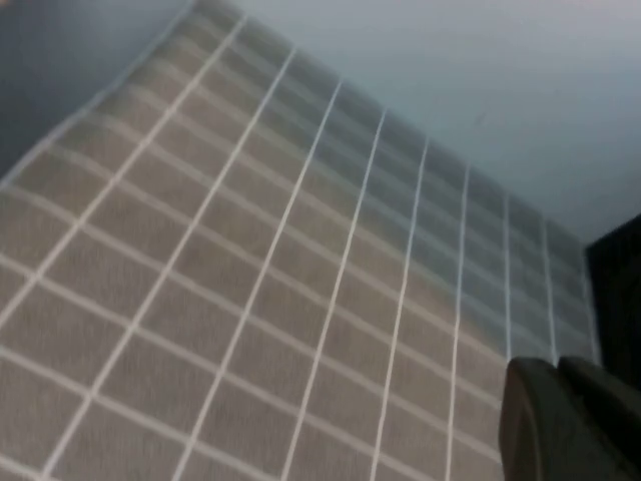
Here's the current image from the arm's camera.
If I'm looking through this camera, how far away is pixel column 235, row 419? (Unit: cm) 32.1 cm
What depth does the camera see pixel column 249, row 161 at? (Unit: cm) 46.9 cm
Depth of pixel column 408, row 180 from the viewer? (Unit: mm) 585 mm
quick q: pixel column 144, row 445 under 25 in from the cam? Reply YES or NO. YES
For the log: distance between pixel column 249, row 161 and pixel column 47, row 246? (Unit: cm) 18.5 cm
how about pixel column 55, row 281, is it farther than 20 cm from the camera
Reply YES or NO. YES
